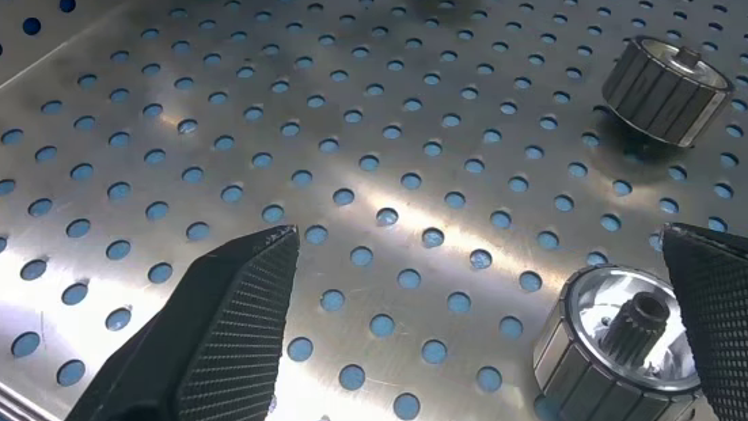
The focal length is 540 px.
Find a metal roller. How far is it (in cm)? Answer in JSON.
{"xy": [668, 93], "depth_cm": 17.4}
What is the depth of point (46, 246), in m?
0.157
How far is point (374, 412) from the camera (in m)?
0.135
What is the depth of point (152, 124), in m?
0.188
